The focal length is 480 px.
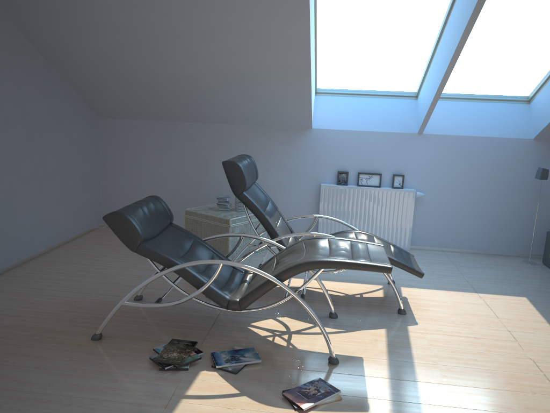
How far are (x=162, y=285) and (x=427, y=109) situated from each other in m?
3.52

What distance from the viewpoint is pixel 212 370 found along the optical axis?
312 centimetres

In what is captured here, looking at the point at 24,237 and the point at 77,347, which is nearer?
the point at 77,347

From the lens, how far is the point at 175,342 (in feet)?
11.0

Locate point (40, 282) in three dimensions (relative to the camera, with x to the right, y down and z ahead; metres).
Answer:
(-2.22, 0.72, 4.52)

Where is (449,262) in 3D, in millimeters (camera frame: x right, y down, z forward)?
(2107, 676, 5740)

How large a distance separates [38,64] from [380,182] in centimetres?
418

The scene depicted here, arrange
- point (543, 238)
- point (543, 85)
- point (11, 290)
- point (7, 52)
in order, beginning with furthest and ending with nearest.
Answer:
point (543, 238), point (543, 85), point (7, 52), point (11, 290)

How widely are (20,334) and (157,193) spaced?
328 centimetres

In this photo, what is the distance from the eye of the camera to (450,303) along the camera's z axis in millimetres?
4464

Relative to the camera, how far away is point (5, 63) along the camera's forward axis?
456cm

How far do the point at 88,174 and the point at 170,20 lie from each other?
276cm

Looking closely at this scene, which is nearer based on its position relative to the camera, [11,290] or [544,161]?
[11,290]

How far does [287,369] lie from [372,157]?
361 cm

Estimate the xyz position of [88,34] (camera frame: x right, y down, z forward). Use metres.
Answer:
(-1.82, -1.68, 4.67)

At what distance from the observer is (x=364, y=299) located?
4.45 metres

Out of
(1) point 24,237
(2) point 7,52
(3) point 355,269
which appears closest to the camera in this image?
(3) point 355,269

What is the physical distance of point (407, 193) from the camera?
6.04 metres

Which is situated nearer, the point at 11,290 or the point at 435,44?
the point at 11,290

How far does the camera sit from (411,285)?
16.0ft

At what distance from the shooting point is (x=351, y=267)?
3.20 meters

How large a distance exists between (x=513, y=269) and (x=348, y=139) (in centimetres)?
251

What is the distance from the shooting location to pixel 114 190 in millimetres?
6625
